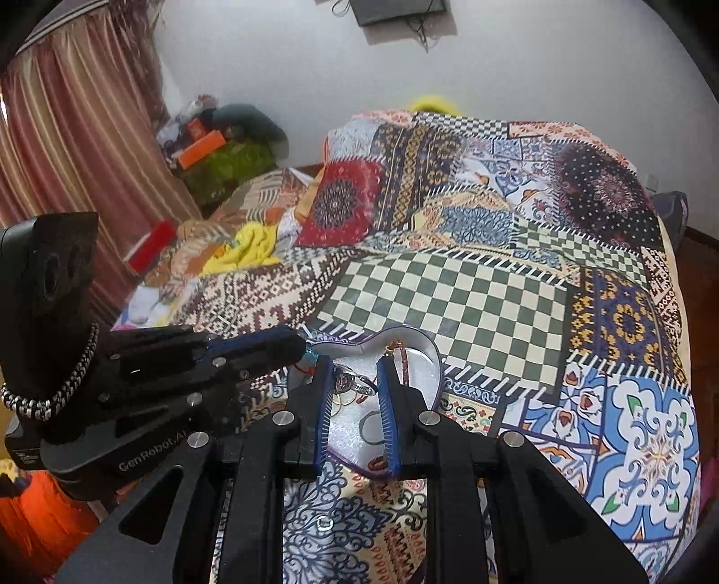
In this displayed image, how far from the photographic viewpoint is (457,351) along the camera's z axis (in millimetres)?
193

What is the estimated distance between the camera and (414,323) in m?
0.219

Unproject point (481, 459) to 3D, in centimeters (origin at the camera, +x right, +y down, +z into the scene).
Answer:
(3.6, 4.5, 6.2)

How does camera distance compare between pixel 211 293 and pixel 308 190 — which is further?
pixel 308 190

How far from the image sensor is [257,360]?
0.124 meters

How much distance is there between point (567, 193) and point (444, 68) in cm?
93.9

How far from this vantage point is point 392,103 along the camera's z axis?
3.589 ft

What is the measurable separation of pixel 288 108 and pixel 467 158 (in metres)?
1.325

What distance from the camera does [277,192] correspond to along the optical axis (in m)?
0.944

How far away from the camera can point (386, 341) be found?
0.604 ft

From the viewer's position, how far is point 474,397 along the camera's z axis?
16.7cm

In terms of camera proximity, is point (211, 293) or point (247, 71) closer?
point (211, 293)

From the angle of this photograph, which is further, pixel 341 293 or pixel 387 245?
pixel 387 245

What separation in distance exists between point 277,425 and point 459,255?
0.217 metres

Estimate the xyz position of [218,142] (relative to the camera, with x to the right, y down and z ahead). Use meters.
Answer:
(-0.712, -0.834, 1.201)

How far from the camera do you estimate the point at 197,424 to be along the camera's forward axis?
0.283 ft

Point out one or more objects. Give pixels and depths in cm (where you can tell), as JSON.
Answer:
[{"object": "patchwork bedspread", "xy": [450, 296], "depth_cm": 21.9}, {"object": "silver ring", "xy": [349, 382]}]

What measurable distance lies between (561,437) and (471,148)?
21.84 inches
